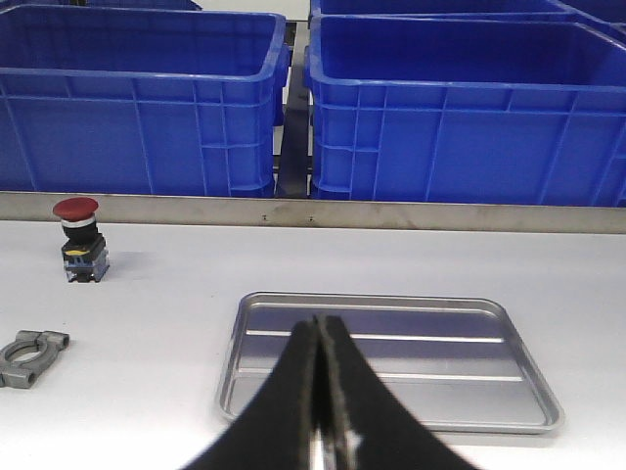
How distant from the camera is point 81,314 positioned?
1.407 feet

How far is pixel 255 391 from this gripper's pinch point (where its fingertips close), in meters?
0.253

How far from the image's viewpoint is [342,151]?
0.556m

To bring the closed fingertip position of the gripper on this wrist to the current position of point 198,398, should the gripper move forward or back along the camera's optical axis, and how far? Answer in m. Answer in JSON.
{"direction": "forward", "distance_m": 0.229}

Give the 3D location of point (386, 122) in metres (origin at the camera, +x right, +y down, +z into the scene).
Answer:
(0.085, -0.111, 0.533)

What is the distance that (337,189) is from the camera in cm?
58.5

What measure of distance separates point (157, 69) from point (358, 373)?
2.675ft

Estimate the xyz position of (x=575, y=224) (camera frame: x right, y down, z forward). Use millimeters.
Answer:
(325, 1, 595)

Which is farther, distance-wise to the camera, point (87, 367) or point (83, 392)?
point (87, 367)

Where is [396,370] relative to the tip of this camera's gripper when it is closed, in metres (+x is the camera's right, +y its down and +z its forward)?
(0.064, 0.081, 0.255)

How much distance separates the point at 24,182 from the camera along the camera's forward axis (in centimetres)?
58.3

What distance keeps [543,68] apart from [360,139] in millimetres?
443

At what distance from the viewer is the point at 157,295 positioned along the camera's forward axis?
0.458 meters

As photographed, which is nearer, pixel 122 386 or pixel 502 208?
pixel 122 386

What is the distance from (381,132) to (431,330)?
23.0cm

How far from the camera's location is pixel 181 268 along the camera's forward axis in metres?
0.500

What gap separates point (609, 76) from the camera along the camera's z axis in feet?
2.204

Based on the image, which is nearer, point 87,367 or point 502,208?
point 87,367

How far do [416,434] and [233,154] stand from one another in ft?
1.679

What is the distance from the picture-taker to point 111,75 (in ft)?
1.657

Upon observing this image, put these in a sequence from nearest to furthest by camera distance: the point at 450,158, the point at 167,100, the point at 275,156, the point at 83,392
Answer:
the point at 83,392 < the point at 167,100 < the point at 450,158 < the point at 275,156

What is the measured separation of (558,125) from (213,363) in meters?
0.438

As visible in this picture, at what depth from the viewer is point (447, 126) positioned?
0.535m

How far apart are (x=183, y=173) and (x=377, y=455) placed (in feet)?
1.780

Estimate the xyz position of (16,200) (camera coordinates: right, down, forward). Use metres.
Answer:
(-0.352, -0.028, 0.582)

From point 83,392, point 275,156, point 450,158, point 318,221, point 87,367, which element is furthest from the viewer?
point 275,156

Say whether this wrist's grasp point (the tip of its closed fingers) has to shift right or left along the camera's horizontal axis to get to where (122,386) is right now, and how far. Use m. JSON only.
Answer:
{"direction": "left", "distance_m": 0.139}
